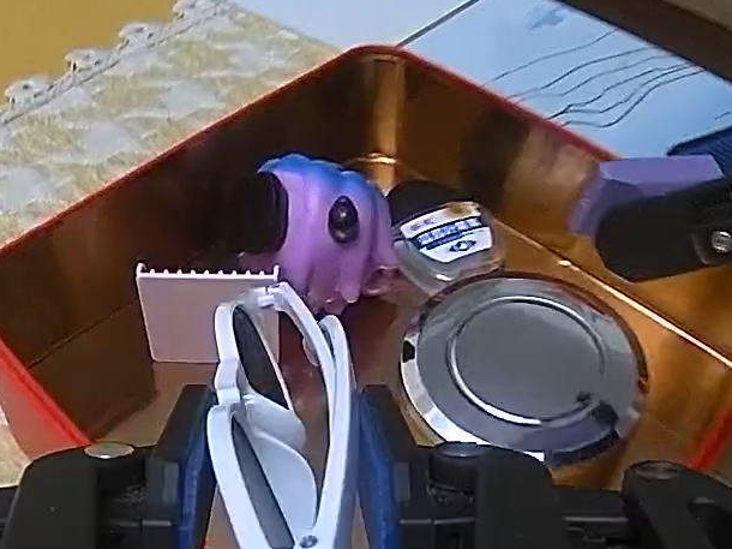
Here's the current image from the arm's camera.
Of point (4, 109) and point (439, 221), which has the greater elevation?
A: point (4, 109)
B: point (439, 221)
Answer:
B
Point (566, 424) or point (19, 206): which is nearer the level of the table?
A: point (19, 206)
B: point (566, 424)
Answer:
A
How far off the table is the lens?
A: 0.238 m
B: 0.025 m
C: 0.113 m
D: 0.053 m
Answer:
A
